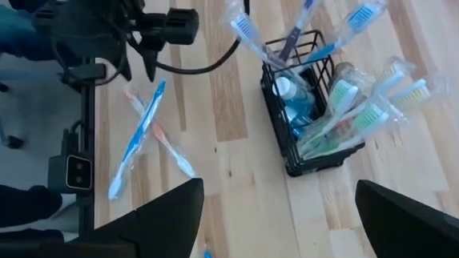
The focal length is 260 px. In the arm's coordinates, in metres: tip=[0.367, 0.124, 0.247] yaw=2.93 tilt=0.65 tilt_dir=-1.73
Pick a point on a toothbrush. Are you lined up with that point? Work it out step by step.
Toothbrush: pixel (117, 184)
Where the gripper would land if lowered vertically: (272, 213)
Offset right in the picture: about -0.220 m
Offset up in the picture: about 0.040 m
Picture right, in the arm's axes = (cos(yaw), sin(yaw)) = (cos(2.93), sin(2.93)) = (-0.978, 0.210)
Picture up, in the arm's axes = (-sin(yaw), cos(yaw)) = (-0.210, -0.978)
Move = offset right * picture right + offset up * picture up = -0.220 * (-0.978, 0.210) + 0.040 * (-0.210, -0.978) = (0.207, -0.085) m
New position = tip + move = (0.367, 0.124) + (0.207, -0.085) = (0.574, 0.039) m
Length of the move = sqrt(0.207^2 + (-0.085)^2) = 0.224 m
Lined up (within 0.02 m)? 0.224 >= 0.02, so no
